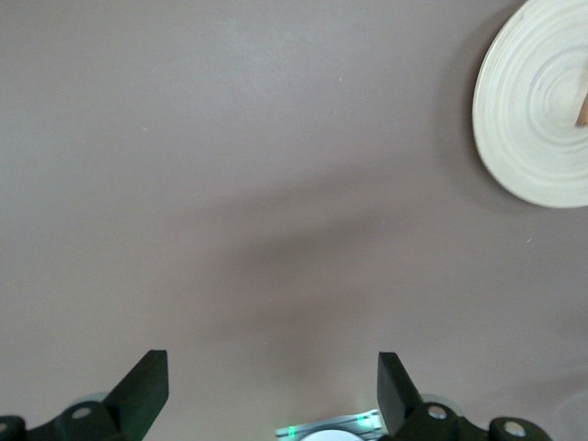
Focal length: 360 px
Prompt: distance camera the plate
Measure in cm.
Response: Its depth is about 49.1 cm.

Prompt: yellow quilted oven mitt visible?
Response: No.

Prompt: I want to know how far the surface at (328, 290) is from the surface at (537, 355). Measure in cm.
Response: About 39.8 cm, straight-line.

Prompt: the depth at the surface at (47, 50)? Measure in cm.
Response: About 46.1 cm.

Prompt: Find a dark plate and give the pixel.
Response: I don't see any dark plate in this image.

